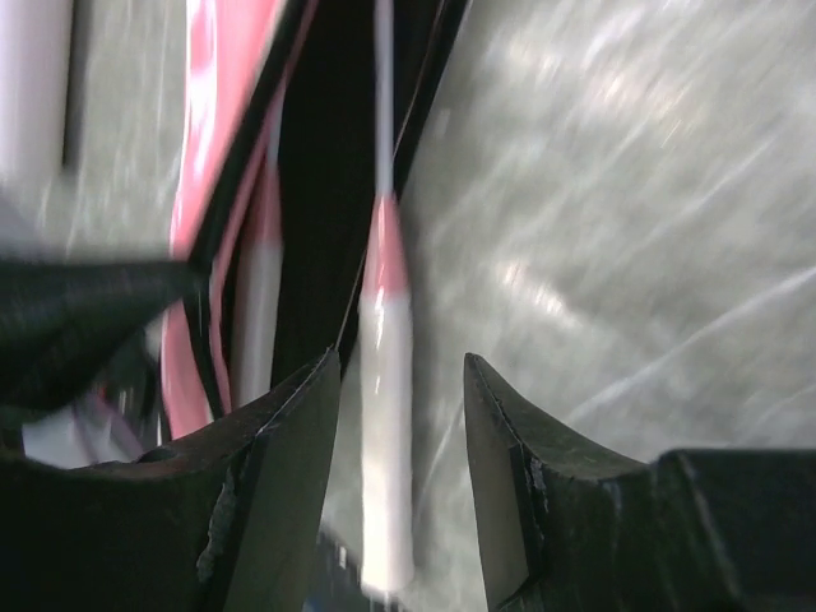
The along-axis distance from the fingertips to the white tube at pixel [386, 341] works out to 6 cm.
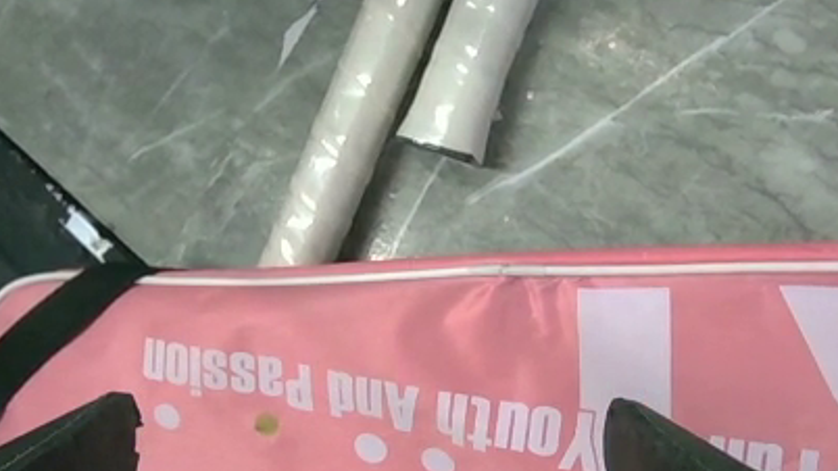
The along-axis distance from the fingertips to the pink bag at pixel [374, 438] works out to 6 cm.
